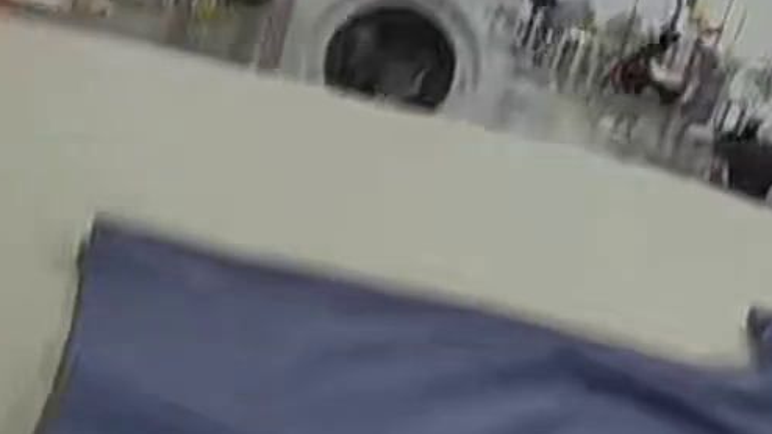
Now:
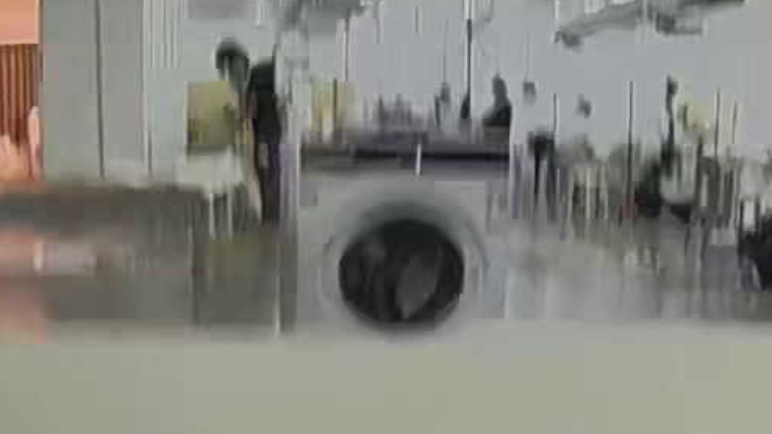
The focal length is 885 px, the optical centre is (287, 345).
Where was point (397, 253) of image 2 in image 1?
[386, 51]
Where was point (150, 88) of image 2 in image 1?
out of view
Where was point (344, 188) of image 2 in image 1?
out of view
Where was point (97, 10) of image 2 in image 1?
out of view
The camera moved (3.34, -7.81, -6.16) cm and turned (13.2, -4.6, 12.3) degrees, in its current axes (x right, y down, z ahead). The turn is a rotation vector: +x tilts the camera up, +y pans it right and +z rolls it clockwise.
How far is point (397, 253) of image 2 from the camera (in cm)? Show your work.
Match in image 1: (386, 51)
Lens distortion: too large to triangulate
Depth by eye ≈ 246.1 cm
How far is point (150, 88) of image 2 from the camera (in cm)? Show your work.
Match in image 1: out of view, so can't triangulate
Depth by eye ≈ 722.9 cm
